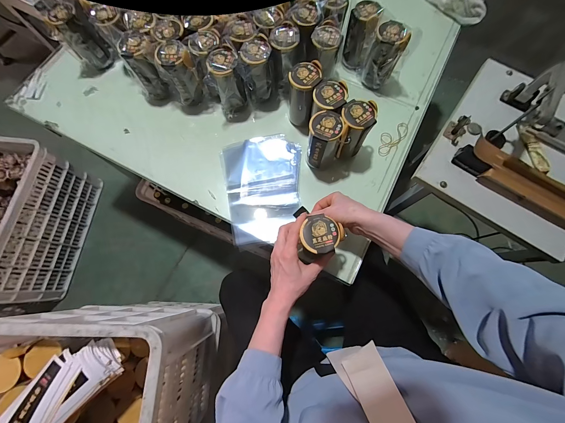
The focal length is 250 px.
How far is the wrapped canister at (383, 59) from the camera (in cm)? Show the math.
Endpoints: (399, 21), (369, 89)
Actual size ≈ 17.8 cm
Size in the image = √((399 − 369)² + (89 − 21)²) = 74 px
Depth = focal length × actual size / size in the image = 250 × 17.8 / 74 = 60.1 cm
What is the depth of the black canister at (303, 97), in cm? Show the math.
Endpoints: (305, 61), (305, 127)
Actual size ≈ 15.0 cm
Size in the image = 127 − 61 = 66 px
Depth = focal length × actual size / size in the image = 250 × 15.0 / 66 = 56.8 cm
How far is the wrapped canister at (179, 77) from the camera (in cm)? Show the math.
Endpoints: (164, 42), (196, 105)
Actual size ≈ 16.8 cm
Size in the image = √((196 − 164)² + (105 − 42)²) = 71 px
Depth = focal length × actual size / size in the image = 250 × 16.8 / 71 = 59.2 cm
